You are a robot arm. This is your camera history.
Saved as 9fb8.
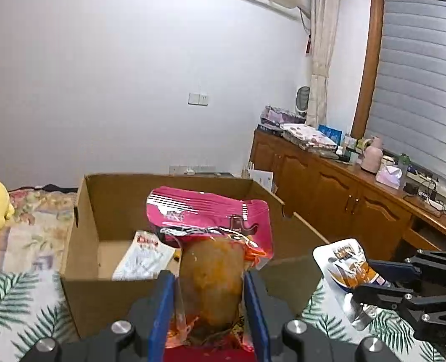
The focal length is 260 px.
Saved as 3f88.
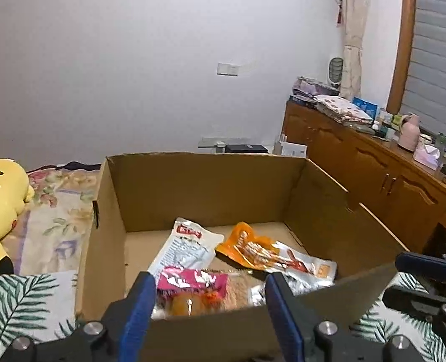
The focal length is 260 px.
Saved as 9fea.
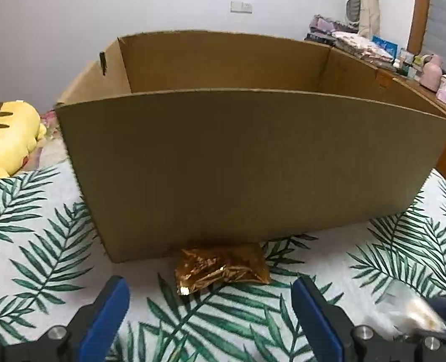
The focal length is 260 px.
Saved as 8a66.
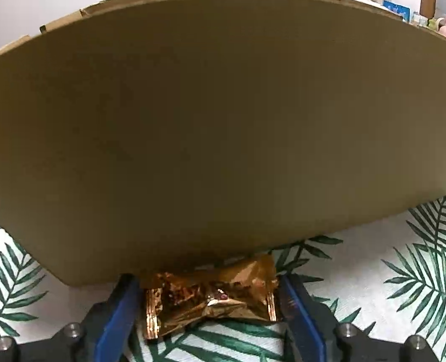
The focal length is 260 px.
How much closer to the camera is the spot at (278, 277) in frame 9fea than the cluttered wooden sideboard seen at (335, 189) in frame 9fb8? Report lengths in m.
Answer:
1.42 m
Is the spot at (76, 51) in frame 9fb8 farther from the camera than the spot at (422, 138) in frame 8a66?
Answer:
yes
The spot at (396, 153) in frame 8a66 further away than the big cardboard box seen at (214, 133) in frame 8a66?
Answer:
yes
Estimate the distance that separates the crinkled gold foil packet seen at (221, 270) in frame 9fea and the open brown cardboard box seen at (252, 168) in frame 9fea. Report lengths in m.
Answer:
around 0.07 m
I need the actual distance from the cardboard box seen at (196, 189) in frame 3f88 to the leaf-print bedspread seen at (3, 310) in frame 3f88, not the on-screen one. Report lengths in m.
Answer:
around 0.32 m
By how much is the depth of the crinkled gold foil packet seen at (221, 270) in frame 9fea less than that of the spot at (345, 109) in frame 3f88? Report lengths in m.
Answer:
1.48 m
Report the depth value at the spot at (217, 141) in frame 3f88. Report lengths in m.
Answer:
around 2.16 m
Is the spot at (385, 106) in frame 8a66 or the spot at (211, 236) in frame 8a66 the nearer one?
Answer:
the spot at (385, 106) in frame 8a66
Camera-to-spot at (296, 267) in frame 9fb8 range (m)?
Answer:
around 0.27 m
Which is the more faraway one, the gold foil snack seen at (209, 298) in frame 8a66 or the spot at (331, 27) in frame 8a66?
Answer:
the gold foil snack seen at (209, 298) in frame 8a66
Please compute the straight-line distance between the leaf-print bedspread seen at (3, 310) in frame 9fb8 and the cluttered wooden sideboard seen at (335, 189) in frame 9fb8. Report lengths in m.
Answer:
around 1.73 m
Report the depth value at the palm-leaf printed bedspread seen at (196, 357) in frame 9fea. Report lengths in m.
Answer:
around 0.13 m
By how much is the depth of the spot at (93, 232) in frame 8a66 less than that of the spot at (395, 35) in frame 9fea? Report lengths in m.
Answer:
1.32 m
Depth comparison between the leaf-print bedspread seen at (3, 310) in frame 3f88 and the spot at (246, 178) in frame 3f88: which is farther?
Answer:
the spot at (246, 178) in frame 3f88
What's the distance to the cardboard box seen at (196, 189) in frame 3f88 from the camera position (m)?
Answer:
around 0.37 m
